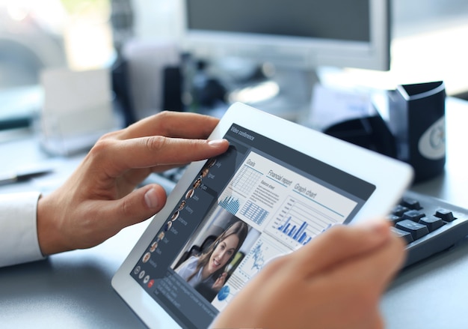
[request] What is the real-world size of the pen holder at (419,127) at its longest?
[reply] about 10.0 cm
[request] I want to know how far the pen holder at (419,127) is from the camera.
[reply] about 90.7 cm
